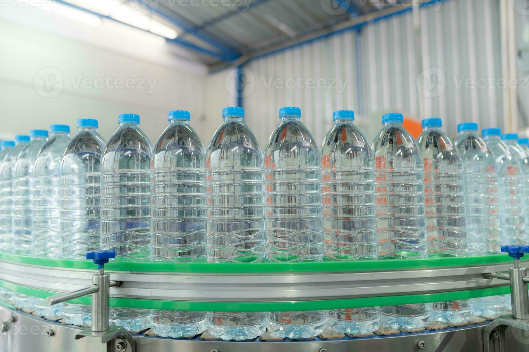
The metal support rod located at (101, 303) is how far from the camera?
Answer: Looks like 610 mm.
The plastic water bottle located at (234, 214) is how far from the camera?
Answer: Looks like 663 mm.
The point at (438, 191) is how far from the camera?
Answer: Looks like 710 mm.
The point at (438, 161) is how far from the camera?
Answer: Looks like 709 mm.
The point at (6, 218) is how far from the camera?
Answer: Looks like 799 mm.
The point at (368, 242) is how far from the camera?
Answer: Looks like 661 mm.
